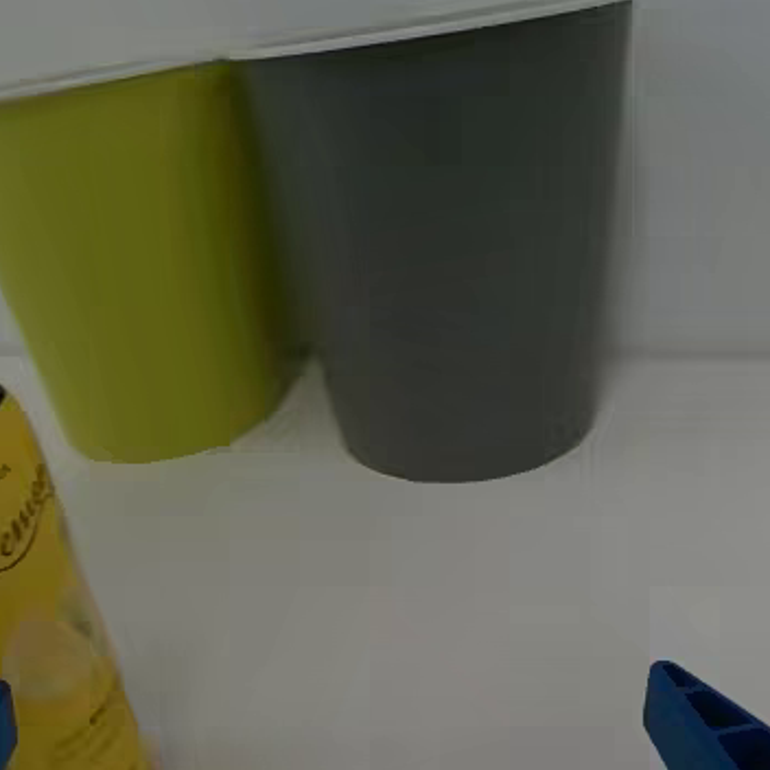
Query: The gray bin — how wide is it in reality (mm)? Digits only.
Result: 162
Query: Please report the distance between the lens and the gray bin. Give it in mm. Digits only.
Result: 395
